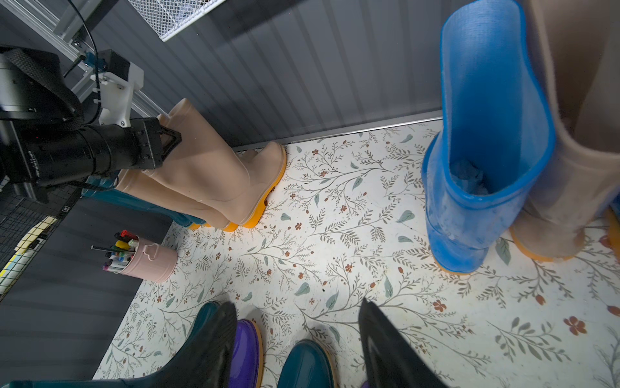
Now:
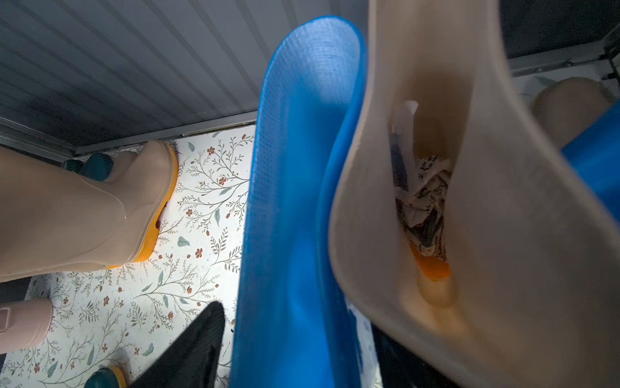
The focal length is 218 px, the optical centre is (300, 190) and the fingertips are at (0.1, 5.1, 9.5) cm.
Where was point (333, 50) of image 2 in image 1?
[483, 19]
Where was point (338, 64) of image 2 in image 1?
[483, 29]
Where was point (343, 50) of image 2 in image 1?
[493, 18]
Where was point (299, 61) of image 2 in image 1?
[456, 28]
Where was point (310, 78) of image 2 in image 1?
[459, 42]
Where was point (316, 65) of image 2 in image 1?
[466, 32]
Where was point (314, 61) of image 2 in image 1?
[466, 29]
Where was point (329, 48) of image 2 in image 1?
[480, 18]
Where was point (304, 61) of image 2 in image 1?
[460, 28]
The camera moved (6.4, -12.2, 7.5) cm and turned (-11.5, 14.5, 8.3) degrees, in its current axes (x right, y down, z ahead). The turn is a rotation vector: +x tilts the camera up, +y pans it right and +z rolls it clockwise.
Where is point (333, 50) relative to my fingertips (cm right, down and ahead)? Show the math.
Match in image 1: (483, 19)
Lens distortion: small, but non-square pixels can throw off triangulation
Depth by eye: about 10.1 cm
Right of the camera: about 1.5 cm
Down from the camera: about -6.0 cm
Offset = (right, down, depth) - fingertips = (1.5, -6.0, 10.1) - (0.1, 5.1, 9.5) = (1.4, -11.1, 0.6) cm
If I closed now, would that point be between the fingertips? no
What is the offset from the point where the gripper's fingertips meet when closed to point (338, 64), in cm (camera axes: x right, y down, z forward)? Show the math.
Match in image 1: (483, 29)
Lens distortion: small, but non-square pixels can throw off triangulation
Depth by eye: about 10.4 cm
Right of the camera: about 1.8 cm
Down from the camera: about -5.6 cm
Offset = (right, down, depth) - fingertips = (1.8, -5.6, 10.4) - (0.1, 5.1, 9.5) = (1.7, -10.7, 0.9) cm
If I closed now, would that point be between the fingertips? no
